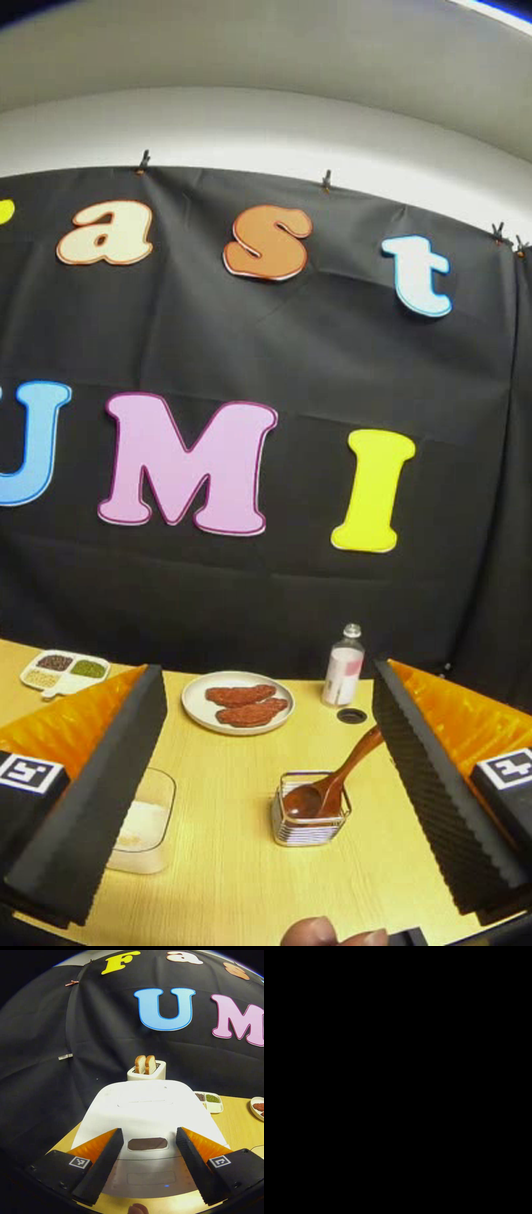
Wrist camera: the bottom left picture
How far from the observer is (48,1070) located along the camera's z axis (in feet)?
2.141

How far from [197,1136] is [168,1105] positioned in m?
0.124

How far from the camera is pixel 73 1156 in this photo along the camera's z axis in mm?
73

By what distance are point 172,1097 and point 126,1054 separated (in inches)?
20.54

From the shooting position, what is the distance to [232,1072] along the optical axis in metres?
0.479

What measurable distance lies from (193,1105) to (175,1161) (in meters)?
0.145

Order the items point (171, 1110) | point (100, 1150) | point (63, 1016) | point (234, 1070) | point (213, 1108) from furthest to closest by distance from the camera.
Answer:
point (63, 1016), point (234, 1070), point (213, 1108), point (171, 1110), point (100, 1150)

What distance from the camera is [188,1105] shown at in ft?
0.726

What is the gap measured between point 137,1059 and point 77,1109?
2.474 ft

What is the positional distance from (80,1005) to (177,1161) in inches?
39.58

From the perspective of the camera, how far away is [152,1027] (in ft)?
1.845

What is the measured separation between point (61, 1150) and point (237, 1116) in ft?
2.307

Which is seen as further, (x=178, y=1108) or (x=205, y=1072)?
(x=205, y=1072)

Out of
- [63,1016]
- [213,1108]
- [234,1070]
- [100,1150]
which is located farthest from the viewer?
[63,1016]

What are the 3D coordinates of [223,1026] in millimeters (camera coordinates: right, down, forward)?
(455, -331, 397)

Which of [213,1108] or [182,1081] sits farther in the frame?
[182,1081]

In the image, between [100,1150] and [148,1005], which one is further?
[148,1005]

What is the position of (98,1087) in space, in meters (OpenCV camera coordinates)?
(-0.272, 0.050, 0.909)

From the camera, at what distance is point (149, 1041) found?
0.610 m

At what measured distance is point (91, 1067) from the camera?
2.738ft

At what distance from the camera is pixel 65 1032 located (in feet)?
2.305

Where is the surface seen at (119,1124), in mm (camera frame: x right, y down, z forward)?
(-23, 84, 196)

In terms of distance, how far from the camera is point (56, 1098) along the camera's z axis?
2.380 feet
